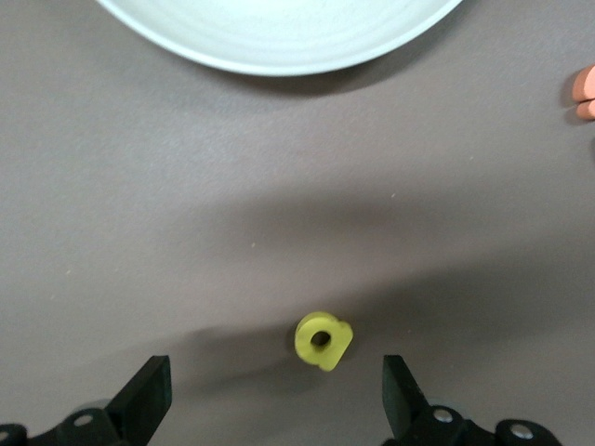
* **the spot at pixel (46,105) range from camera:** 0.163m.
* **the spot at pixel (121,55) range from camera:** 0.161m.
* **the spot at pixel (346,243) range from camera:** 0.176m.
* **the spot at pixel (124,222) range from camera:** 0.172m.
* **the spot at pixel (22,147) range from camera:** 0.166m.
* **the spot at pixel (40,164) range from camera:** 0.167m.
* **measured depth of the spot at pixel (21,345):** 0.179m.
